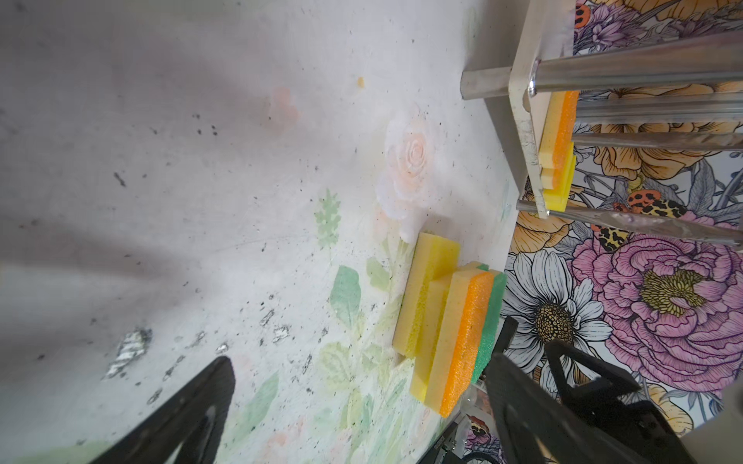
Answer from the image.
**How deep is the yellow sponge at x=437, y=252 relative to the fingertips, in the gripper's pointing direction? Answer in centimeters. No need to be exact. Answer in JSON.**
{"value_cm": 15}

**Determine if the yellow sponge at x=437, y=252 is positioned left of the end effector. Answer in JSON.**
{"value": false}

